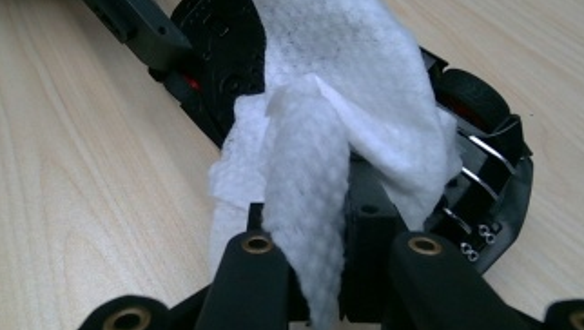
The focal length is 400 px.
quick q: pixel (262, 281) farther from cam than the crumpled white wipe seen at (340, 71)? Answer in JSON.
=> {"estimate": false}
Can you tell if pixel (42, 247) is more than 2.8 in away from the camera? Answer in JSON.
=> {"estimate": true}
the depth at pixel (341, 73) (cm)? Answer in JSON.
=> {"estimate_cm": 9.9}
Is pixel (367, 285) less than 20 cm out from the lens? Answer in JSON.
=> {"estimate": true}
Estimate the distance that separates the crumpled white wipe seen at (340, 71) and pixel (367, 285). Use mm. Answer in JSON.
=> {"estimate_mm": 52}
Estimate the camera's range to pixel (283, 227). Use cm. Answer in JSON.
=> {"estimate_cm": 7.7}
